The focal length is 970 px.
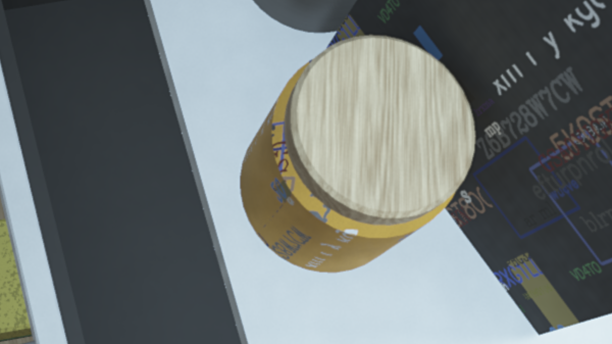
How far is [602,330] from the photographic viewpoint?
0.467 m

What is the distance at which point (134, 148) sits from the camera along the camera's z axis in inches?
20.64

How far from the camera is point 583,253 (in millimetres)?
391

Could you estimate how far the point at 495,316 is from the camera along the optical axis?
0.456 meters

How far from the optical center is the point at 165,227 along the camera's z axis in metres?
0.516

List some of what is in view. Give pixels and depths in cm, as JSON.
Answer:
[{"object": "jar", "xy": [356, 154], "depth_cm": 35.9}]

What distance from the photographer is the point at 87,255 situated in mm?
501

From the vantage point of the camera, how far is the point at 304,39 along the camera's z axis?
474 millimetres

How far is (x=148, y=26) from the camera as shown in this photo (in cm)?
54.7
